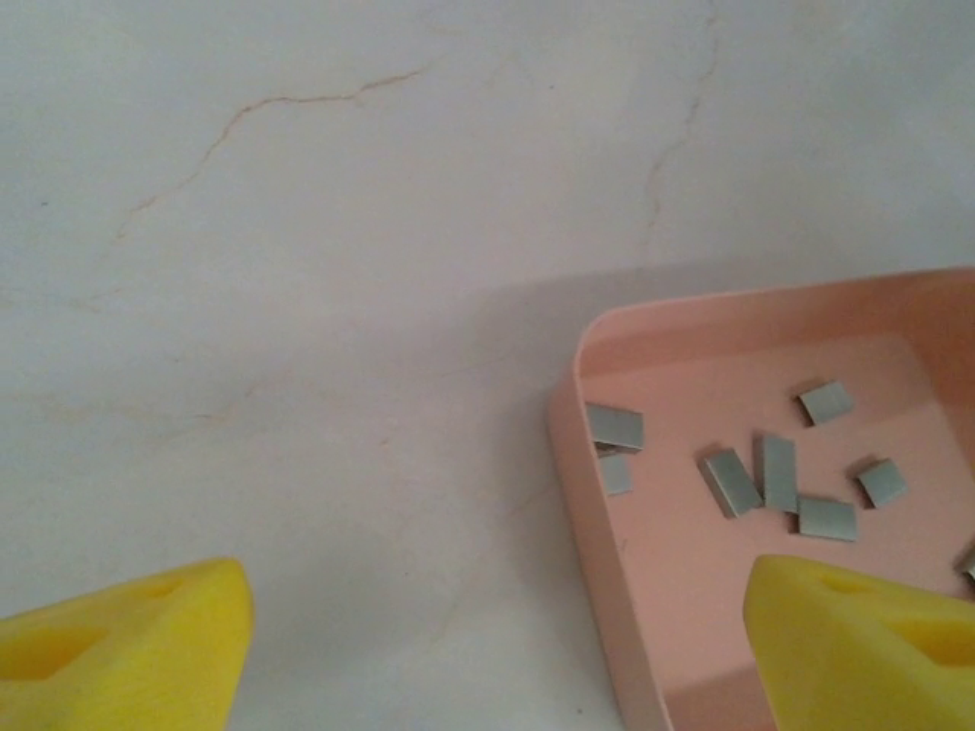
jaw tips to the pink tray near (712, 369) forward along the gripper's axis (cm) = 12.5
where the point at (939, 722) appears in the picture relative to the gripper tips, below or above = below
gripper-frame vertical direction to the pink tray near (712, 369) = down
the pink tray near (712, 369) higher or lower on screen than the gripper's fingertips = higher
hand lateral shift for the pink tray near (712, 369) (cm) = 7.8 to the right
